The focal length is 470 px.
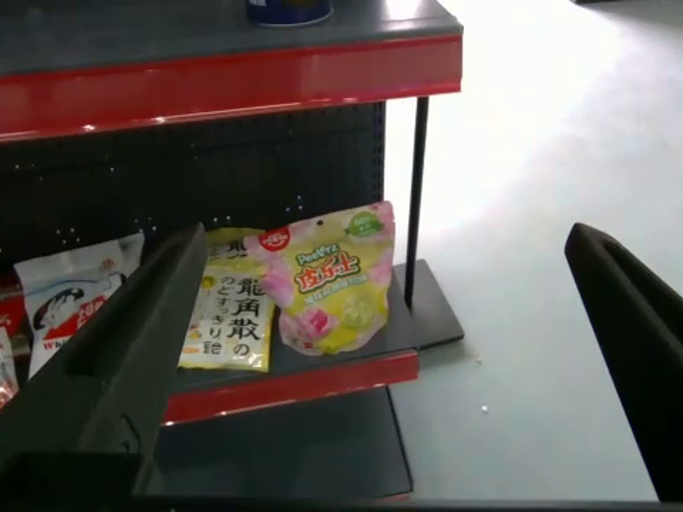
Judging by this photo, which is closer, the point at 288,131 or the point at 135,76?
the point at 135,76

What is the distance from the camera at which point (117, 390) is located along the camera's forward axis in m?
0.077

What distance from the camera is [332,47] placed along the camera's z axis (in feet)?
1.047

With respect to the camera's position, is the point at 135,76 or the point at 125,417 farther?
the point at 135,76

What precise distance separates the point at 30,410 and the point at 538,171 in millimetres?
1817

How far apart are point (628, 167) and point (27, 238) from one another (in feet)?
6.072

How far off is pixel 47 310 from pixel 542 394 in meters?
1.031

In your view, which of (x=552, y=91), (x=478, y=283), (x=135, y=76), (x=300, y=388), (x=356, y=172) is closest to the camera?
(x=135, y=76)

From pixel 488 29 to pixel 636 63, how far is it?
0.739m

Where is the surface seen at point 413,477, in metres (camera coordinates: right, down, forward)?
(0.153, 0.467, 0.983)

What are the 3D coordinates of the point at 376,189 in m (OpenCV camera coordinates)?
(0.062, -0.114, 0.809)

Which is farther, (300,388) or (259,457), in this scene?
(259,457)

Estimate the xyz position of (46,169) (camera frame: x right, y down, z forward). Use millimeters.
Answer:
(-426, -125, 684)

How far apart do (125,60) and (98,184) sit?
469mm

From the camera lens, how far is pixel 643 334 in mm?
91

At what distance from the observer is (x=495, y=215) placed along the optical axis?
154.1cm

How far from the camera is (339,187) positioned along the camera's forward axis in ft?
2.609

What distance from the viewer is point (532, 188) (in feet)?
5.339

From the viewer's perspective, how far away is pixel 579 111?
1934 mm

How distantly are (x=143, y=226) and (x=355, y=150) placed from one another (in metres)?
0.371

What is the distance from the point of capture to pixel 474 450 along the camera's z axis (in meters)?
1.021

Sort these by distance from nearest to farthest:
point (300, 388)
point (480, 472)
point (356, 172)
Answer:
point (300, 388) < point (356, 172) < point (480, 472)

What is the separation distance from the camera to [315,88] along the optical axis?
0.327 meters
